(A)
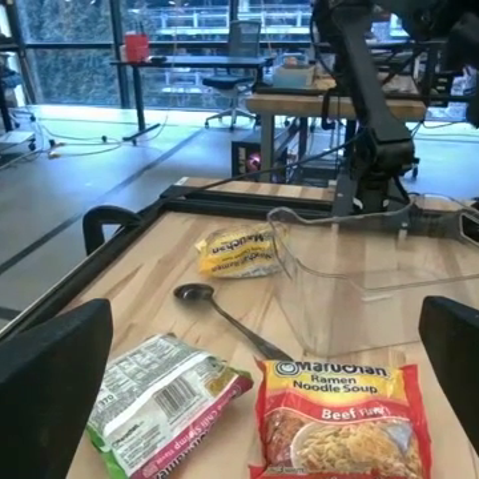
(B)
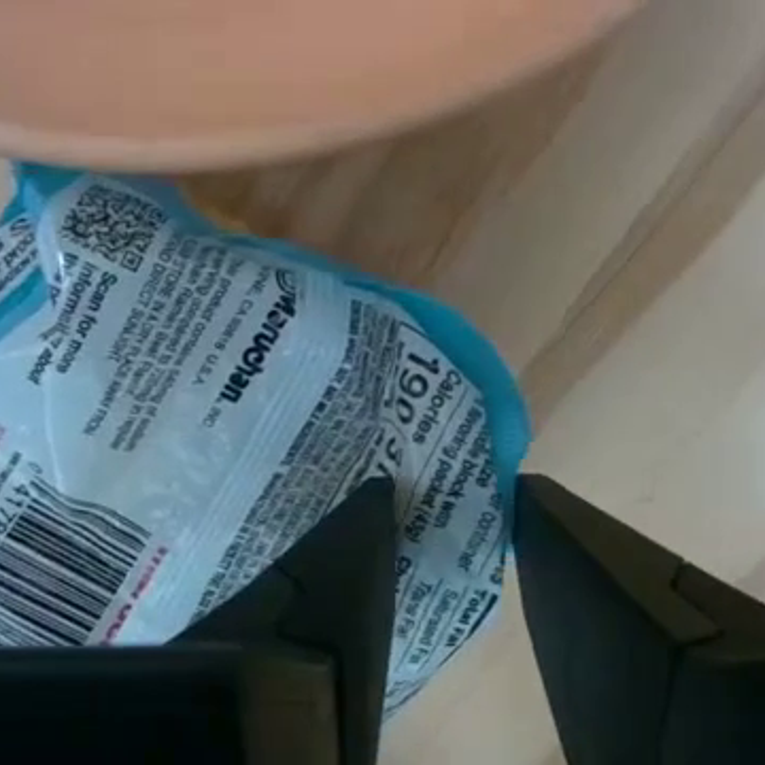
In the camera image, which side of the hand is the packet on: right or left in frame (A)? Right.
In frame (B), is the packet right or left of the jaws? Left.
